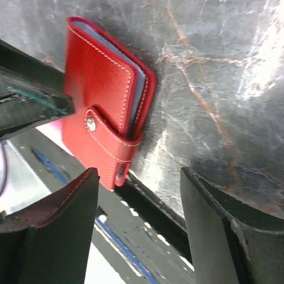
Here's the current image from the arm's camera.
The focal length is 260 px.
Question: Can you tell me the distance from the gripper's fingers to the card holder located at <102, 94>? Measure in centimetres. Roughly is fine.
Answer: Around 5 cm to the card holder located at <102, 94>.

